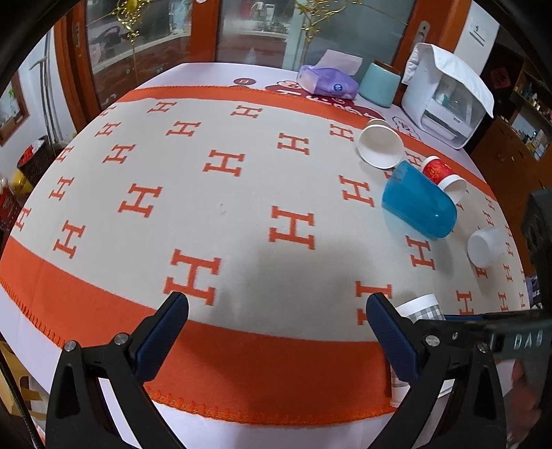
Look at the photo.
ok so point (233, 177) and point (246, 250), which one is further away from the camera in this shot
Point (233, 177)
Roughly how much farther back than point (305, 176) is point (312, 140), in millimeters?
Approximately 53mm
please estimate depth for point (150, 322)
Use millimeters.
Approximately 76mm
